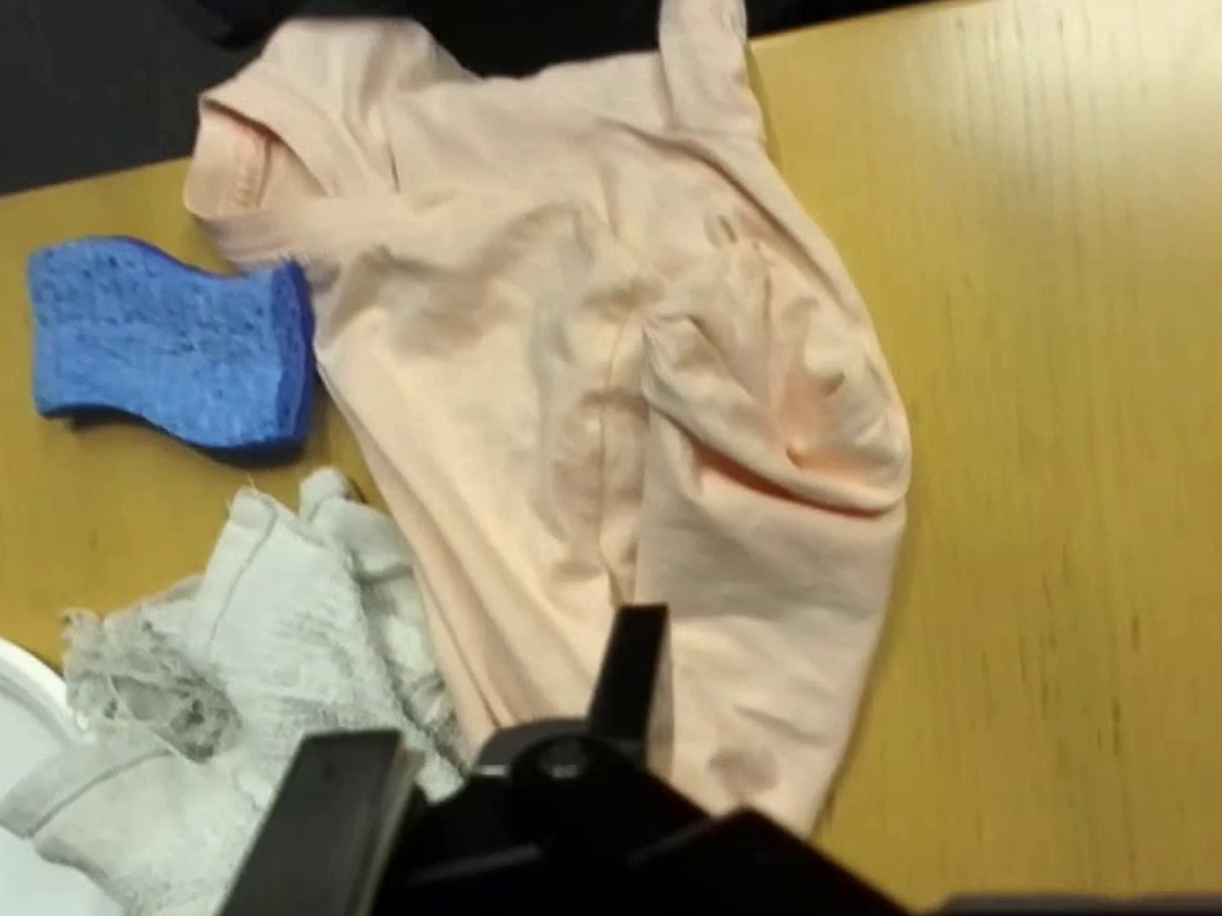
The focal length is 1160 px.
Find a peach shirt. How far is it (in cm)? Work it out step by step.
Pixel: (563, 319)
Edge pixels: (380, 497), (862, 301)
Apparent span = √((862 - 380)² + (497 - 301)²) = 520 px
True span ≈ 18.3 cm
Distance = focal length · true span / apparent span = 1160 · 18.3 / 520 = 40.8 cm
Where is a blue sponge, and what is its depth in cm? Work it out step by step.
Pixel: (169, 342)
Edge pixels: (156, 429), (182, 263)
Apparent span = √((182 - 156)² + (429 - 263)²) = 168 px
True span ≈ 6.2 cm
Distance = focal length · true span / apparent span = 1160 · 6.2 / 168 = 42.8 cm
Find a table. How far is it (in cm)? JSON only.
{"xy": [1118, 432], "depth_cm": 39.3}
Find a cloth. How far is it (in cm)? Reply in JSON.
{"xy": [281, 653], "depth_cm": 38.8}
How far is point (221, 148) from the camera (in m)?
0.42
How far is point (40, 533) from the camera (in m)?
0.47
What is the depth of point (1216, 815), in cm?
39.4
